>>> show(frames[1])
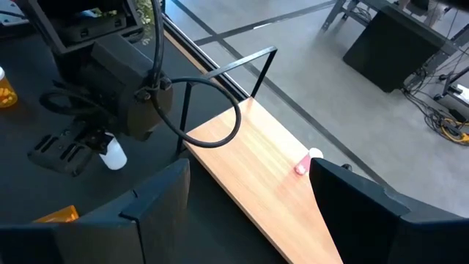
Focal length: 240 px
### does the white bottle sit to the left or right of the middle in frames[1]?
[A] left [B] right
A

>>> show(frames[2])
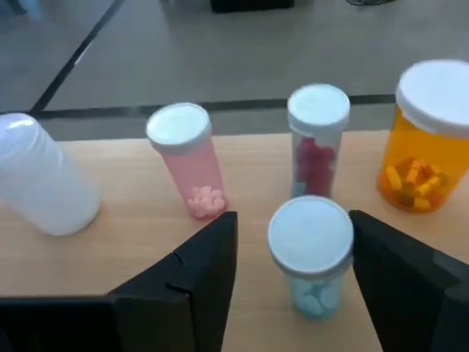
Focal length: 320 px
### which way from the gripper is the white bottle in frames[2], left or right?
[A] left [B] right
A

